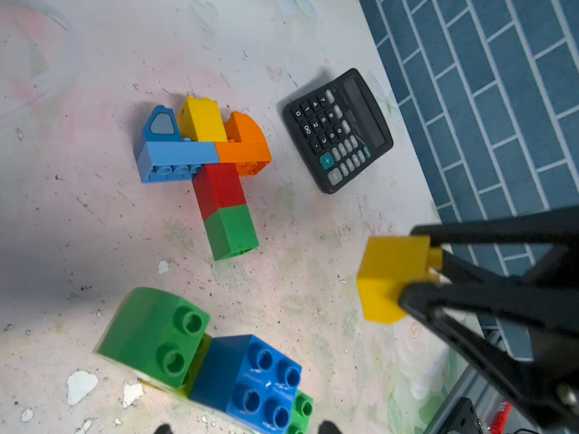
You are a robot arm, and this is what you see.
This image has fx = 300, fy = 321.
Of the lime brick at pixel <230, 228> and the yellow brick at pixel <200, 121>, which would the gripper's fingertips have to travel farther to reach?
The yellow brick.
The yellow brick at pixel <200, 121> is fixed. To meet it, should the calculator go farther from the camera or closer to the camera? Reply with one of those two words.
Closer.
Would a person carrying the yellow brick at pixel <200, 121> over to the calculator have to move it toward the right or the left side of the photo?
Right.
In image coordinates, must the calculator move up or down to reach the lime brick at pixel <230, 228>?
Down.
